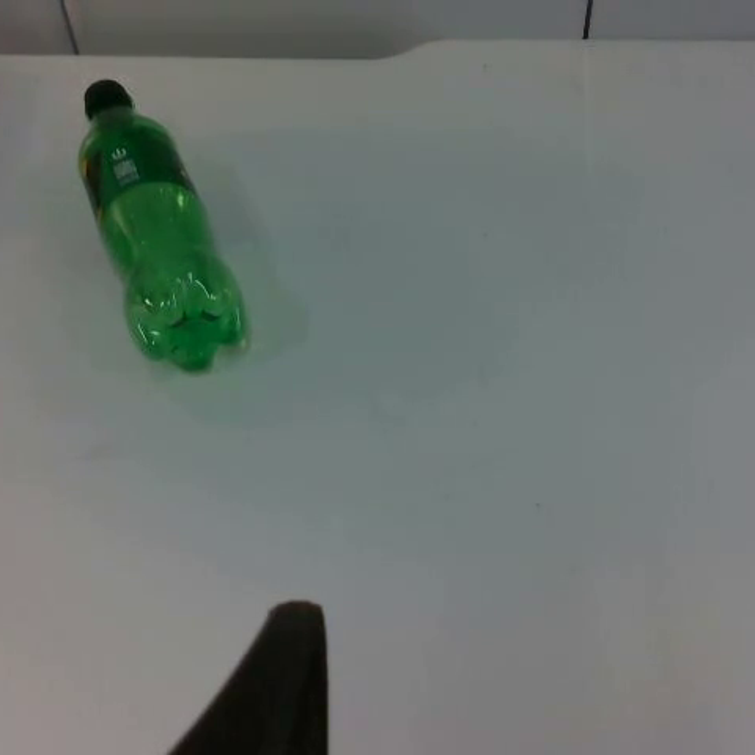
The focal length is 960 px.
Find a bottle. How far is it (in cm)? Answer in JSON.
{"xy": [184, 313], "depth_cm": 50.0}
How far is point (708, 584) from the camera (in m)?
0.436
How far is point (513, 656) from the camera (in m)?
0.417
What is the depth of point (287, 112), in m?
0.682
